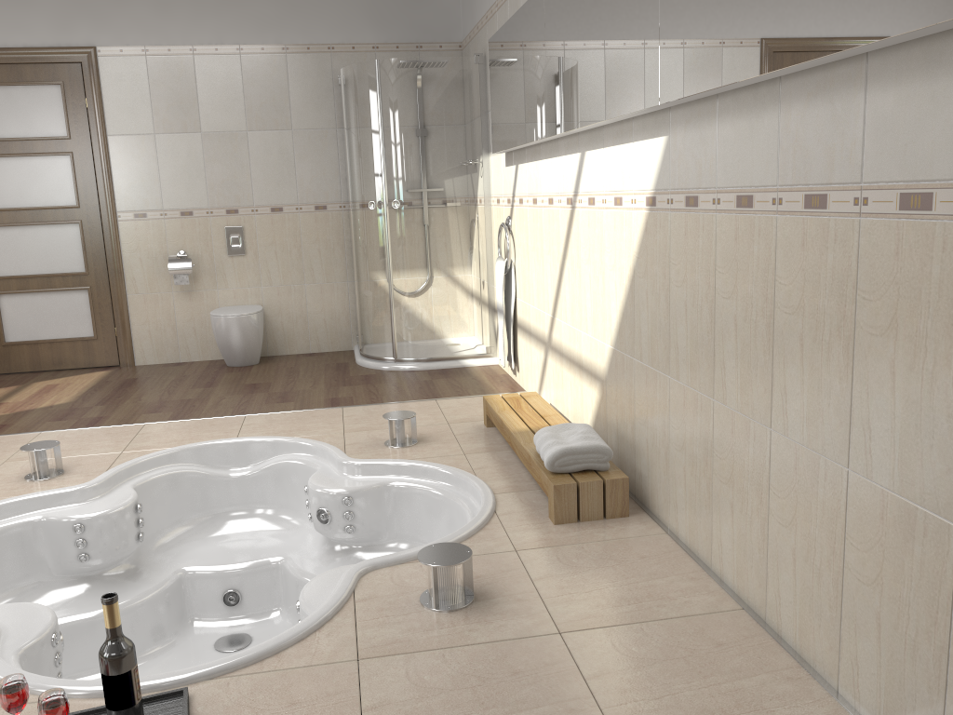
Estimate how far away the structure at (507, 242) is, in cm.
469.5
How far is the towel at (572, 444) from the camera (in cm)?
294.3
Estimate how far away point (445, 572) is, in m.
2.180
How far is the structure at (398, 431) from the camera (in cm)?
369.8
